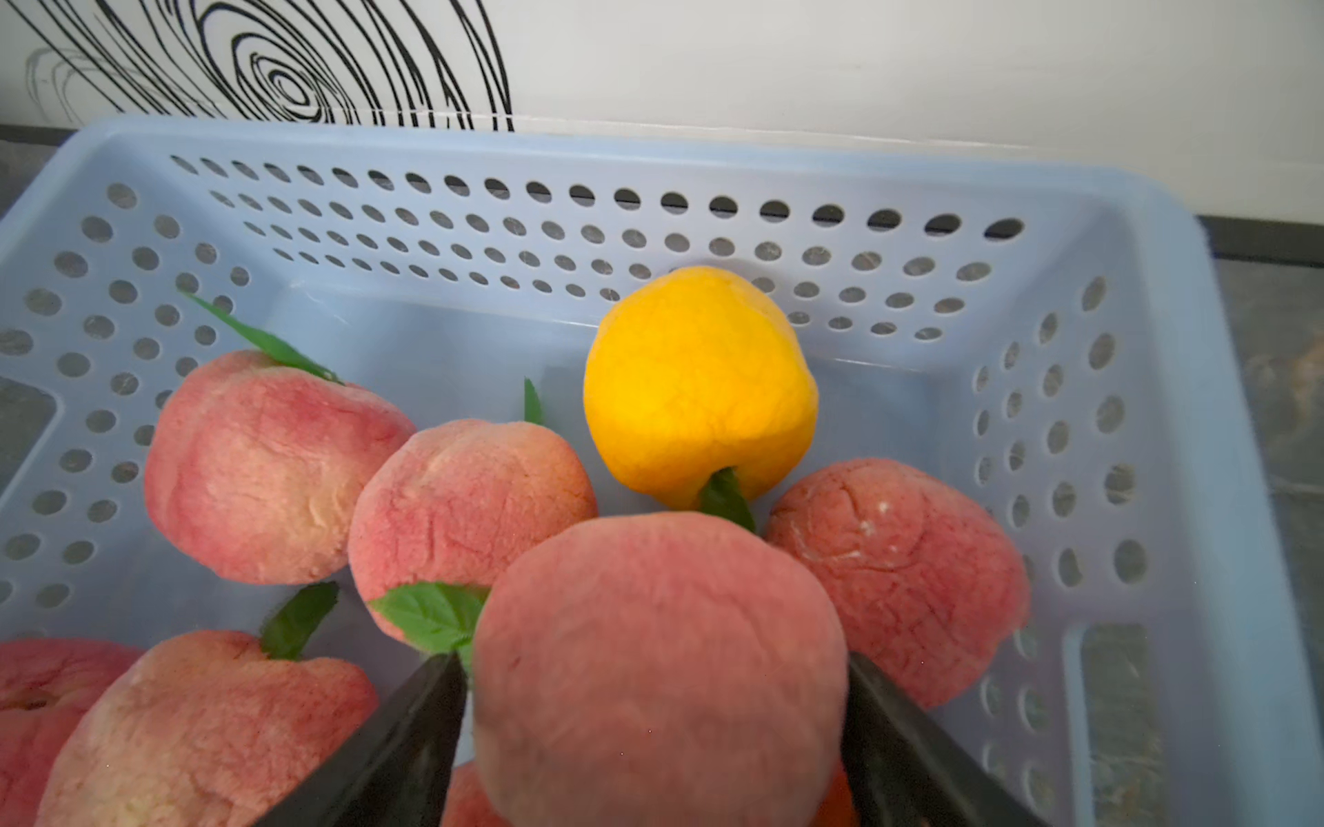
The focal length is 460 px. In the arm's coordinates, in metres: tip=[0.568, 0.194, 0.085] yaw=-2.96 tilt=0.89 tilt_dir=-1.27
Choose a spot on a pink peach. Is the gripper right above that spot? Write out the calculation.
Pink peach: at (480, 486)
Where the gripper would land: (650, 674)
Error right in the image ≈ -0.045 m
Error up in the image ≈ 0.039 m
Image right, in the arm's axes = (cos(yaw), sin(yaw)) = (cos(-2.96), sin(-2.96)) = (-0.984, -0.181)
Image up, in the arm's axes = (-sin(yaw), cos(yaw)) = (0.181, -0.984)
Move = error right * image right + error up * image up = -0.045 * (-0.984, -0.181) + 0.039 * (0.181, -0.984) = (0.051, -0.030) m
Goal = tip + move = (0.568, 0.194) + (0.051, -0.030) = (0.619, 0.164) m
Distance to move = sqrt(0.051^2 + (-0.030)^2) = 0.059 m
Lined up (within 0.02 m)? 0.059 >= 0.02, so no
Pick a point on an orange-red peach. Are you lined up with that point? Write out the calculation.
Orange-red peach: at (200, 739)
Where the gripper would land: (650, 674)
Error right in the image ≈ -0.111 m
Error up in the image ≈ -0.016 m
Image right, in the arm's axes = (cos(yaw), sin(yaw)) = (cos(-2.96), sin(-2.96)) = (-0.984, -0.181)
Image up, in the arm's axes = (-sin(yaw), cos(yaw)) = (0.181, -0.984)
Move = error right * image right + error up * image up = -0.111 * (-0.984, -0.181) + (-0.016) * (0.181, -0.984) = (0.106, 0.036) m
Goal = tip + move = (0.568, 0.194) + (0.106, 0.036) = (0.674, 0.230) m
Distance to move = sqrt(0.106^2 + 0.036^2) = 0.112 m
Lined up (within 0.02 m)? 0.112 >= 0.02, so no
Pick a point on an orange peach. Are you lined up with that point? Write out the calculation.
Orange peach: at (273, 443)
Where the gripper would land: (650, 674)
Error right in the image ≈ -0.106 m
Error up in the image ≈ 0.051 m
Image right, in the arm's axes = (cos(yaw), sin(yaw)) = (cos(-2.96), sin(-2.96)) = (-0.984, -0.181)
Image up, in the arm's axes = (-sin(yaw), cos(yaw)) = (0.181, -0.984)
Move = error right * image right + error up * image up = -0.106 * (-0.984, -0.181) + 0.051 * (0.181, -0.984) = (0.114, -0.031) m
Goal = tip + move = (0.568, 0.194) + (0.114, -0.031) = (0.682, 0.163) m
Distance to move = sqrt(0.114^2 + (-0.031)^2) = 0.118 m
Lined up (within 0.02 m)? 0.118 >= 0.02, so no
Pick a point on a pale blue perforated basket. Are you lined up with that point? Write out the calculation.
Pale blue perforated basket: at (1000, 300)
Where the gripper would land: (650, 674)
Error right in the image ≈ 0.102 m
Error up in the image ≈ 0.093 m
Image right, in the arm's axes = (cos(yaw), sin(yaw)) = (cos(-2.96), sin(-2.96)) = (-0.984, -0.181)
Image up, in the arm's axes = (-sin(yaw), cos(yaw)) = (0.181, -0.984)
Move = error right * image right + error up * image up = 0.102 * (-0.984, -0.181) + 0.093 * (0.181, -0.984) = (-0.084, -0.110) m
Goal = tip + move = (0.568, 0.194) + (-0.084, -0.110) = (0.484, 0.084) m
Distance to move = sqrt((-0.084)^2 + (-0.110)^2) = 0.138 m
Lined up (within 0.02 m)? 0.138 >= 0.02, so no
